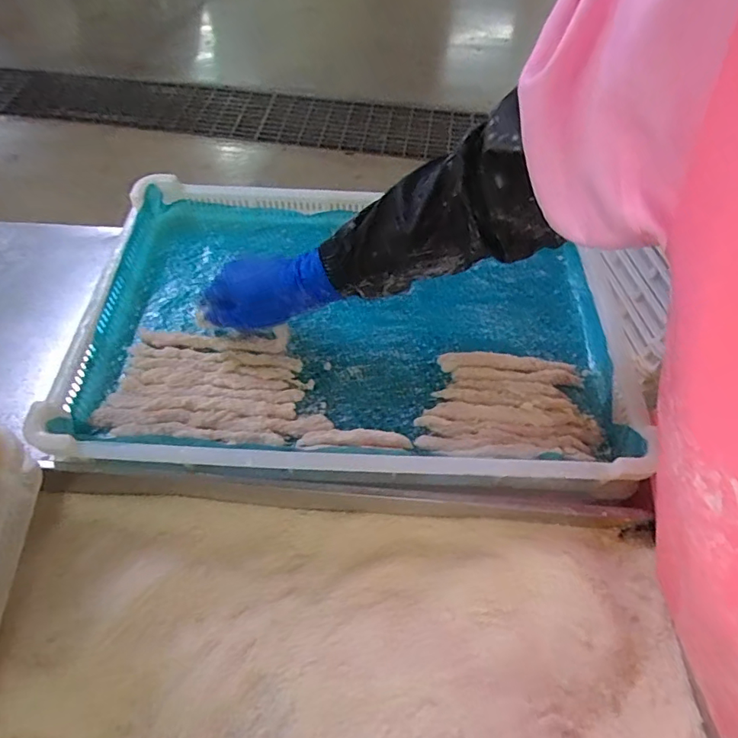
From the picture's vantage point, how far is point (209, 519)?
1.681 ft

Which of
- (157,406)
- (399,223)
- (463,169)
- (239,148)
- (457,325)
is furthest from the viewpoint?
(239,148)

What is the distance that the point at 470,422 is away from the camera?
0.52 m

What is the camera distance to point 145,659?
0.45 m

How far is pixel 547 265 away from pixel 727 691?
1.568 ft

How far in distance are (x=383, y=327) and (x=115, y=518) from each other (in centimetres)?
34.5

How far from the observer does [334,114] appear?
92.72 inches

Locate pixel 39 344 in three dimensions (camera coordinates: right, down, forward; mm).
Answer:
(-421, -32, 654)

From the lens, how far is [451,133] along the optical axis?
2.37 metres

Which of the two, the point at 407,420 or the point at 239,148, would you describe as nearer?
the point at 407,420

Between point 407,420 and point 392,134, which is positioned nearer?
point 407,420

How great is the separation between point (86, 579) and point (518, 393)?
1.480 feet

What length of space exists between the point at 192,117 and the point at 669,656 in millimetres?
2646

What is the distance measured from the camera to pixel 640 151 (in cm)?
25.2

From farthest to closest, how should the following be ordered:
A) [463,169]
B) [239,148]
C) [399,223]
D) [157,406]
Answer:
[239,148], [157,406], [399,223], [463,169]

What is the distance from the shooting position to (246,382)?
1.774ft

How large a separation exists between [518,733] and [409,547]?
0.555 feet

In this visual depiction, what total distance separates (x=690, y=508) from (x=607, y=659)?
0.22 m

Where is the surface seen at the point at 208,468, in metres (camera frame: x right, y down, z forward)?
(-0.149, 0.093, 0.476)

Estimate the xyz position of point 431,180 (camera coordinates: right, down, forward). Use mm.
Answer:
(54, -163, 442)

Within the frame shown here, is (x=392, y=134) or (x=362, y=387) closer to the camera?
(x=362, y=387)

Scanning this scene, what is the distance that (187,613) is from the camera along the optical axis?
476 millimetres

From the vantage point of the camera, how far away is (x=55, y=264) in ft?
2.46
